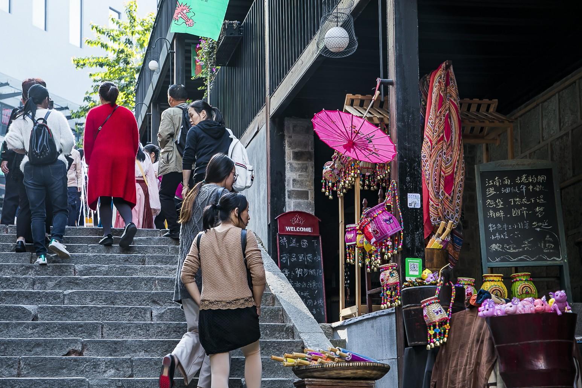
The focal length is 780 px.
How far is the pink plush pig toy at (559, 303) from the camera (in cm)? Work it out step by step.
Edge pixels: (554, 292), (562, 313)
Actual size ~ 10.9 cm
Apparent size = sqrt((562 - 554)**2 + (313 - 292)**2) = 22 px
Depth = focal length * actual size / apparent size = 780 * 10.9 / 22 = 386.5 cm
